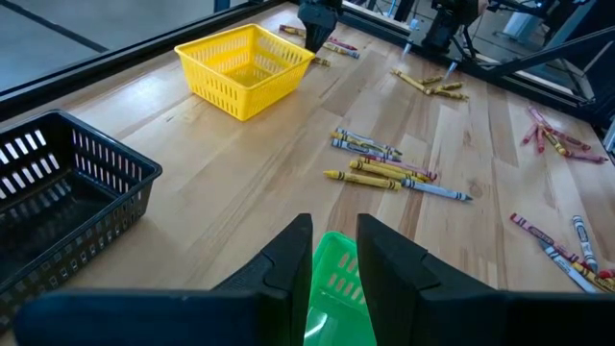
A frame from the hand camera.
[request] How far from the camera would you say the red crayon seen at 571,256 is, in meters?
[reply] 0.345 m.
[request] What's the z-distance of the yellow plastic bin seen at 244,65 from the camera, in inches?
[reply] 18.5 in.
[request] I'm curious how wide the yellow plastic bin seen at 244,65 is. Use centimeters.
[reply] 13.2 cm.
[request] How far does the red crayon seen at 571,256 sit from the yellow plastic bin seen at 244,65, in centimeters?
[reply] 48.4 cm.
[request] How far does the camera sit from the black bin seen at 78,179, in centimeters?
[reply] 26.9 cm.
